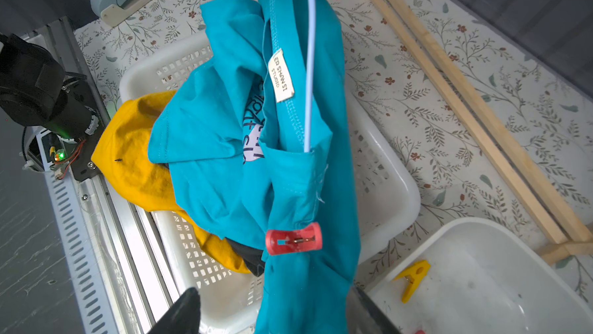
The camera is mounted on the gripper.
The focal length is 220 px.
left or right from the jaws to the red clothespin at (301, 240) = right
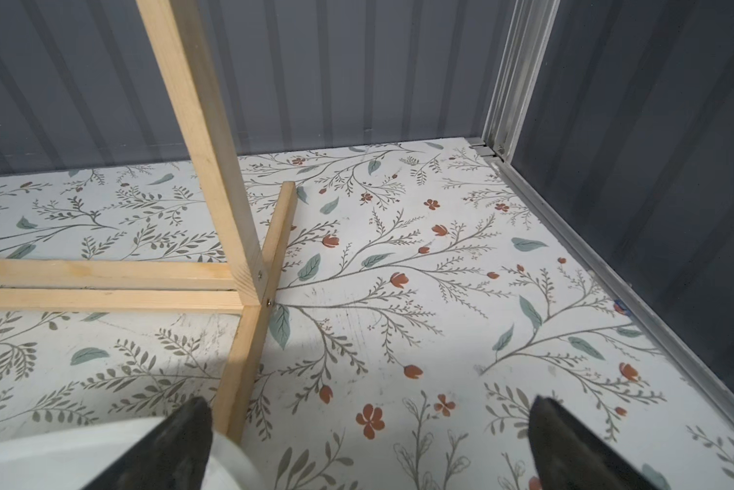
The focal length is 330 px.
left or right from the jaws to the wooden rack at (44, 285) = left
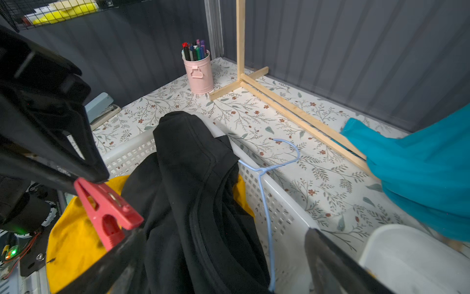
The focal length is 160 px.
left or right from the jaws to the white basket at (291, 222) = right
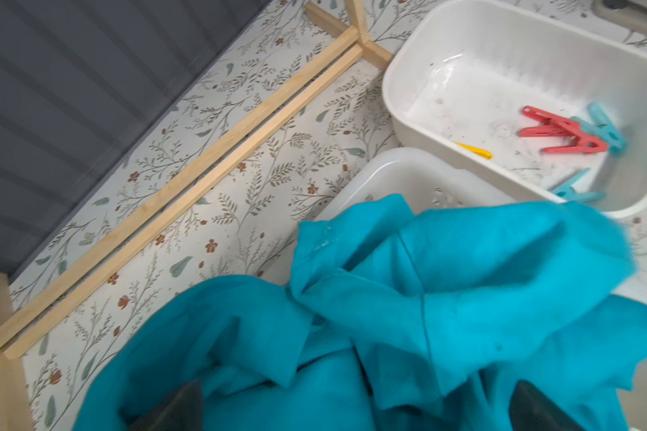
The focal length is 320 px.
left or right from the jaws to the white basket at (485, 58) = right
